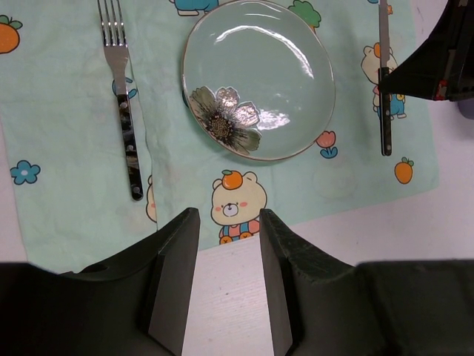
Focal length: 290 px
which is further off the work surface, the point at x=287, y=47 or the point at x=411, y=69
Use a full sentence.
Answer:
Of the point at x=287, y=47 and the point at x=411, y=69, the point at x=411, y=69 is higher.
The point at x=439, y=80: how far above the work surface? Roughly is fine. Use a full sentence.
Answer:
The point at x=439, y=80 is 12 centimeters above the work surface.
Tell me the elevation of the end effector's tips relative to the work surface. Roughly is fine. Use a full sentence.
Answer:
The tool tip's height over the work surface is 19 centimeters.
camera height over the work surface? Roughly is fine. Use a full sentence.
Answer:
The camera is 34 centimeters above the work surface.
